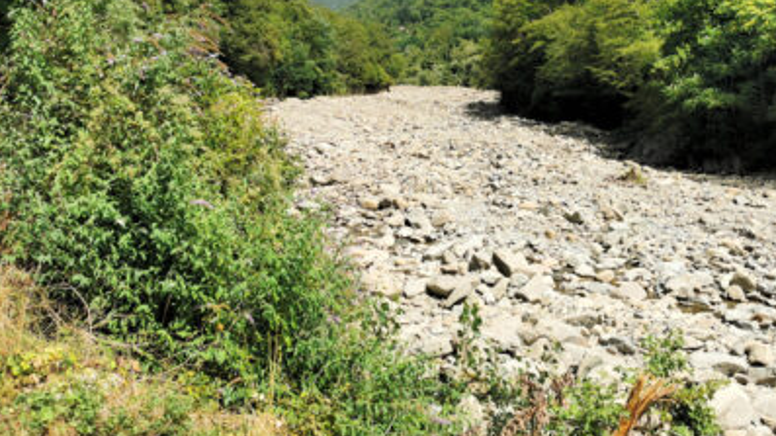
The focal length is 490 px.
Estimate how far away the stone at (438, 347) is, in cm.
447.3
